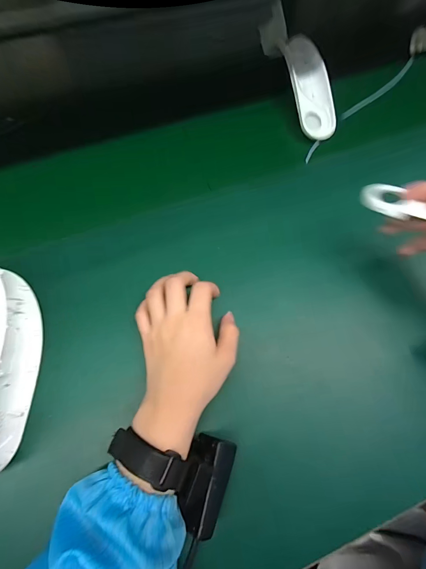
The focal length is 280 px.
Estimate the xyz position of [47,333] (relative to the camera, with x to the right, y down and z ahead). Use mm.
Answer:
(-178, 52, 304)

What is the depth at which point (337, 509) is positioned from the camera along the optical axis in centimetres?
38.7

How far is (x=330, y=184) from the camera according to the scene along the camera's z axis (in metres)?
0.422

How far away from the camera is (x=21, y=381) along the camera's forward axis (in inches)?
11.14

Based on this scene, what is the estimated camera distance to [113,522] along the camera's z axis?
0.195m

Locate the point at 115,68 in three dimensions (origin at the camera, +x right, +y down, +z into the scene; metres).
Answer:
(-0.147, -0.325, 0.425)

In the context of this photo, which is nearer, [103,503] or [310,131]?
[103,503]

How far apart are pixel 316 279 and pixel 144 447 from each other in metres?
0.346

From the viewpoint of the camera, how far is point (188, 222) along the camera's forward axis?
1.675 ft

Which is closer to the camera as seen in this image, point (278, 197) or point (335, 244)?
point (335, 244)

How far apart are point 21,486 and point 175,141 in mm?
495

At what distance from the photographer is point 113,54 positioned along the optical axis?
0.418 m

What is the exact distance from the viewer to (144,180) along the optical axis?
1.566 ft

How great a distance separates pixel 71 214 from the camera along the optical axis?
41.7 centimetres

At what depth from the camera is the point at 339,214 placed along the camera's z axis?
420mm

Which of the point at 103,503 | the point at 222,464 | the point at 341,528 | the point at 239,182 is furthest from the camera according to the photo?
the point at 239,182

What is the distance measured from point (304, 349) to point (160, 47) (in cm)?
52.3

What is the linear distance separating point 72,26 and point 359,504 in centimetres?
76.2

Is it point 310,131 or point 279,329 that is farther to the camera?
point 279,329

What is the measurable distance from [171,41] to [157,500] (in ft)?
1.894

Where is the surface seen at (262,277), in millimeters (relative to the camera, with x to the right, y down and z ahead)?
(88, -12, 502)

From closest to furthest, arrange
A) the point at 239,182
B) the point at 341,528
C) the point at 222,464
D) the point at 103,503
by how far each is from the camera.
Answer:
the point at 103,503
the point at 222,464
the point at 341,528
the point at 239,182

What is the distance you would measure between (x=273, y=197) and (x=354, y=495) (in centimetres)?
45.3
